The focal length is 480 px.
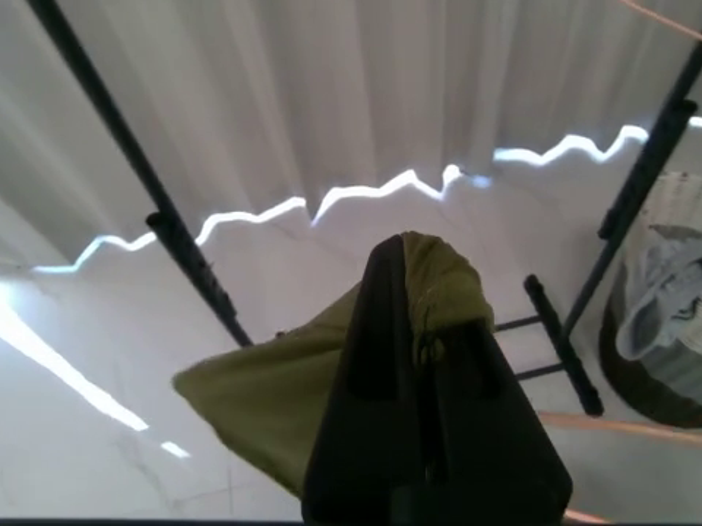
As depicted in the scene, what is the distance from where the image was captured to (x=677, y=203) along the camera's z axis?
98.4 cm

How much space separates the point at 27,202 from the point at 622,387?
64.00 inches

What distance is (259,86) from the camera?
1.199 metres

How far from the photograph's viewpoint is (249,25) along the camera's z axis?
3.519 feet

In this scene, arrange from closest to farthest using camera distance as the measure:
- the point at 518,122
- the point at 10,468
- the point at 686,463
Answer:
the point at 686,463 < the point at 10,468 < the point at 518,122

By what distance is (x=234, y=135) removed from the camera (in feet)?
4.311

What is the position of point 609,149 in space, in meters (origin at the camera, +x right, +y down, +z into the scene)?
(0.879, -0.386, 1.577)

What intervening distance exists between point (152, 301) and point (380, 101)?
34.62 inches

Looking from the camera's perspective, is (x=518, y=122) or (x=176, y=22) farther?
(x=518, y=122)

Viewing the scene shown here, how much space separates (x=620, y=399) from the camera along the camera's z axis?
3.655 feet

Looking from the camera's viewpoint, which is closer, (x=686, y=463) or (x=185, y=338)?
(x=686, y=463)

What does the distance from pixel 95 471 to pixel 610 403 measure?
1.254 meters

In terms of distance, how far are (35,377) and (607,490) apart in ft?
4.820

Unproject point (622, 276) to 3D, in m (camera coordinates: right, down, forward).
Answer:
(0.576, 0.029, 0.982)

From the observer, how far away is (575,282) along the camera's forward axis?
1.318 m

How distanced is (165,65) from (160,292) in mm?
650

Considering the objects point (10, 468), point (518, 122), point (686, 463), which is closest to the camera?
point (686, 463)

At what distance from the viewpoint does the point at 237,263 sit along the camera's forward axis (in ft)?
4.856

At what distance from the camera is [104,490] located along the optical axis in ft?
3.710

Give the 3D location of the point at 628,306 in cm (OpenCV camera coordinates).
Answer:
(50.0, 7.8, 83.3)

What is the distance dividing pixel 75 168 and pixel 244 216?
19.39 inches

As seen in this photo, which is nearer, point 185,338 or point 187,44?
point 187,44

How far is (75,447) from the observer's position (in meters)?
1.194
